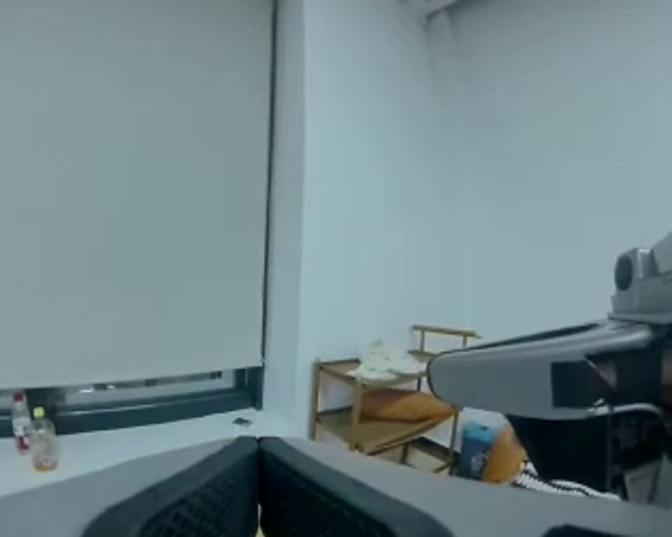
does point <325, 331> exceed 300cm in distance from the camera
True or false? false
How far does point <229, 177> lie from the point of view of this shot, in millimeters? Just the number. 1229
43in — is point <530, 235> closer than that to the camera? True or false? false
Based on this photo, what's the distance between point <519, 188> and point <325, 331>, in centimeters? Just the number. 128.7
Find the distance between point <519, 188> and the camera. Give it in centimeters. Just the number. 167.5
